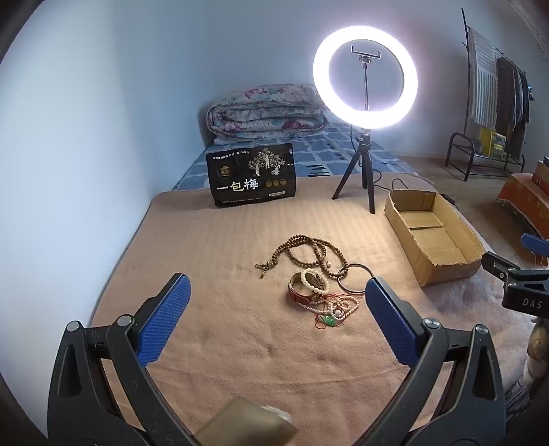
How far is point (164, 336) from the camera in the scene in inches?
2.94

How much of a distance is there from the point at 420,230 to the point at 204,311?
19.90 inches

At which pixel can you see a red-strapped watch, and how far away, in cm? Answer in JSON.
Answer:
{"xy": [299, 296], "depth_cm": 32.1}

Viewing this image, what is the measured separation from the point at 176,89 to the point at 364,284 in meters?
1.04

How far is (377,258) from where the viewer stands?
0.39m

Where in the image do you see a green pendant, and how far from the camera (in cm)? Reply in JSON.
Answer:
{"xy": [329, 318], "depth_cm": 29.8}

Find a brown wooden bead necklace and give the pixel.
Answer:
(308, 252)

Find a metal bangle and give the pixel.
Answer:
(355,278)

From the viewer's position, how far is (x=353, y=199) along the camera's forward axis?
22.66 inches

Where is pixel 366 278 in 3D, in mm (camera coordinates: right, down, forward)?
(168, 113, 353)

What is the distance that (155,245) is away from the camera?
46.7cm

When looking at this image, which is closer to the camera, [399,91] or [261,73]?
[399,91]

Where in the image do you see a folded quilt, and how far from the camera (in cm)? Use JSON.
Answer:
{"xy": [266, 113], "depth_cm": 111.8}

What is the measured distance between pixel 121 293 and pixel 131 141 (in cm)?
43.8

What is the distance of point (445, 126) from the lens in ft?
4.97

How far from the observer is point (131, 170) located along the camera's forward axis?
1.674ft

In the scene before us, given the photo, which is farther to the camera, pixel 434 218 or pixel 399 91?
pixel 434 218

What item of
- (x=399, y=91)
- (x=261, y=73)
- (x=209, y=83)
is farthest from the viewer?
(x=261, y=73)

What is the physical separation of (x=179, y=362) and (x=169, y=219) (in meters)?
0.41

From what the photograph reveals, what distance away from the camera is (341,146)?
1.03m

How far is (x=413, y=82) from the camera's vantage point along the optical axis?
0.35 metres

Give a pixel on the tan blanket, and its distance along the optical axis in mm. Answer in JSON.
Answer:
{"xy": [223, 325], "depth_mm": 301}

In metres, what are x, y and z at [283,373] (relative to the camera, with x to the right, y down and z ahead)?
(0.011, 0.216, 0.232)
